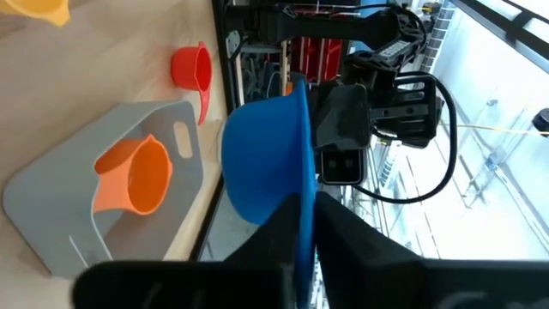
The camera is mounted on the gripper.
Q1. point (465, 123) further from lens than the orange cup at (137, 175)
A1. Yes

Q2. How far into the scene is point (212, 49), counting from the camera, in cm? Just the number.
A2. 61.5

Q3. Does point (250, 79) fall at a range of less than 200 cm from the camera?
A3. No

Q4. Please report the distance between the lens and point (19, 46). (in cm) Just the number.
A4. 21.1

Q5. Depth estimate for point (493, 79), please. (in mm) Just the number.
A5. 2973

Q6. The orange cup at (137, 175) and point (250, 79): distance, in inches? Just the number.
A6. 140.8

